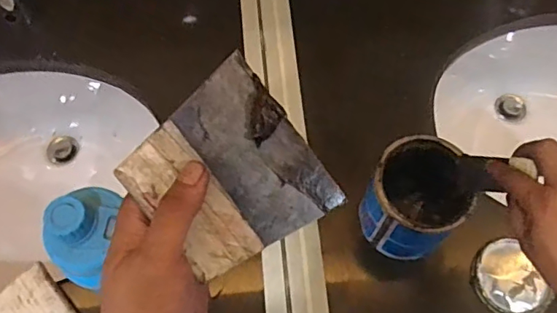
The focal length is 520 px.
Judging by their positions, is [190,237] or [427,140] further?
[427,140]

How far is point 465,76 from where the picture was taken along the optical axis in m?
0.938

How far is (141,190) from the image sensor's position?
295 mm

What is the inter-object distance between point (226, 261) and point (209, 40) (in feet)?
2.290

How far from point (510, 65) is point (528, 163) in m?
0.533

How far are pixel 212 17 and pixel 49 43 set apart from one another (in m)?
0.273

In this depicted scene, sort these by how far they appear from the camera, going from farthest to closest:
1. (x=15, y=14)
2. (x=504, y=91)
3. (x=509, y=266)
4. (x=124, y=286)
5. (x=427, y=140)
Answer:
1. (x=504, y=91)
2. (x=15, y=14)
3. (x=509, y=266)
4. (x=427, y=140)
5. (x=124, y=286)

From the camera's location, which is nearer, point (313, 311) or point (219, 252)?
point (219, 252)

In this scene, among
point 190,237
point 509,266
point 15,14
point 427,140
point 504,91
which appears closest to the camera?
point 190,237

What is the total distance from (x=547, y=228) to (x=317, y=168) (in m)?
0.217

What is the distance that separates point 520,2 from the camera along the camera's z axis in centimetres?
85.4

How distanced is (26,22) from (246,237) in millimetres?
685

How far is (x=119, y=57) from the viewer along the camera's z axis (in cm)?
92.4

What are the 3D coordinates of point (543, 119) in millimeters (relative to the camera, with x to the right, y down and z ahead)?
(476, -67, 941)

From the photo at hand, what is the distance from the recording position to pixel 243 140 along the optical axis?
1.025 feet

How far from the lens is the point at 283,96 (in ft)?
2.413

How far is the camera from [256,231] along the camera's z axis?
31.2 centimetres

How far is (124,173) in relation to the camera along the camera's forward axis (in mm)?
293

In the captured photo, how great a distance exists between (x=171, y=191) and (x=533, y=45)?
32.96 inches

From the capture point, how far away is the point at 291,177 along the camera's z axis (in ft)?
1.046

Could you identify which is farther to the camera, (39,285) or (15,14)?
(15,14)

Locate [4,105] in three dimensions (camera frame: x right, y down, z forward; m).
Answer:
(-0.445, -0.082, 0.849)

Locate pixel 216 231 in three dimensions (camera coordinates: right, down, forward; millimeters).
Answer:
(-36, 44, 305)
